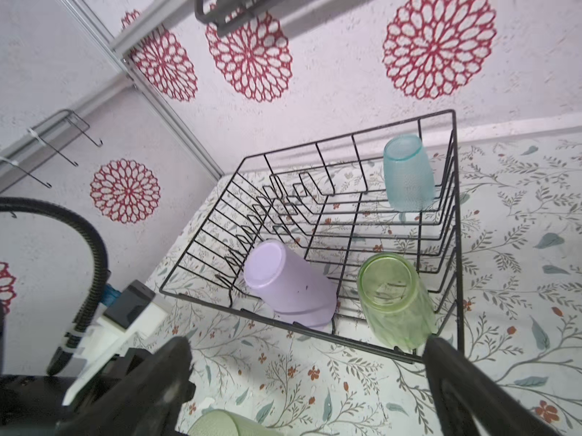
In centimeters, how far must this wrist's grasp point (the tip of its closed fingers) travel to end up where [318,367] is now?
28.9

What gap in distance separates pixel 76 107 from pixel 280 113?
19.44 inches

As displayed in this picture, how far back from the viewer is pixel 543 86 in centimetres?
36.5

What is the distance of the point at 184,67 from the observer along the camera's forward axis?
649 millimetres

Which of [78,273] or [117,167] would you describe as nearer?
[78,273]

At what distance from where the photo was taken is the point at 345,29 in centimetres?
43.0

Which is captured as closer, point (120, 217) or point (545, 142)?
point (545, 142)

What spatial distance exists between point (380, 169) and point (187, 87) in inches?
22.42

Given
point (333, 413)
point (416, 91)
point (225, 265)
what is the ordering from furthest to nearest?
point (225, 265), point (416, 91), point (333, 413)

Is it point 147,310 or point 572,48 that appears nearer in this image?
point 147,310

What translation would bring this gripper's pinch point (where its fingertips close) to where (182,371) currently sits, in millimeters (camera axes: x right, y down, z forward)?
(-46, 6, 1)

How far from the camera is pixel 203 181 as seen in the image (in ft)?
3.010

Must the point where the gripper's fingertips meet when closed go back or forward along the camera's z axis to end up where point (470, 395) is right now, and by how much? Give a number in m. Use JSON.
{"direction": "back", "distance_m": 0.028}

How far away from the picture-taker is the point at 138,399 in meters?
0.072

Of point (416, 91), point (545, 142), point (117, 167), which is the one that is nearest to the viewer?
point (545, 142)

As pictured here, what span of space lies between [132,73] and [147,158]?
220mm

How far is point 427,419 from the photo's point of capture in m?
0.254

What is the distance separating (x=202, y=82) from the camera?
2.163 feet

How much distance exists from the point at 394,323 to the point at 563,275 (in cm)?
21.7

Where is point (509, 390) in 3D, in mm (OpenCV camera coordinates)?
(221, 163, 234)

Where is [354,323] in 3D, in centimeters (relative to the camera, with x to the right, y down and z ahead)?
(9.4, 14.4, 35.2)

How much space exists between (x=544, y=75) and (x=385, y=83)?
0.811ft

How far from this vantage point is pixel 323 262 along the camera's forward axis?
1.433 ft

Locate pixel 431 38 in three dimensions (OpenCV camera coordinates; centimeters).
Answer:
(23.7, -28.3, 38.5)

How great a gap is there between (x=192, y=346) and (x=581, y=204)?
644mm

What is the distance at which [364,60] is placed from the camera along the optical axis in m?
0.454

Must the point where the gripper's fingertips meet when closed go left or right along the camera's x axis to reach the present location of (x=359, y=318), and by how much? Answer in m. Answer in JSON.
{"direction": "right", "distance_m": 0.094}
